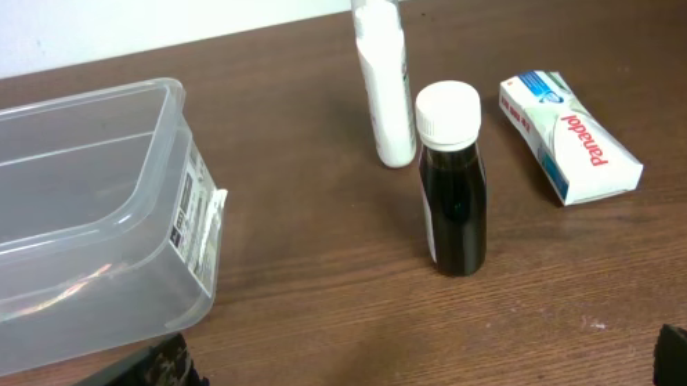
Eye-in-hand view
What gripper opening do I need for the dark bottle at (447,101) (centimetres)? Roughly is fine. Approximately 3 cm.
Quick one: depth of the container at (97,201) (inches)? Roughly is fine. 13 in or so.
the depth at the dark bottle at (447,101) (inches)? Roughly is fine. About 8 in.
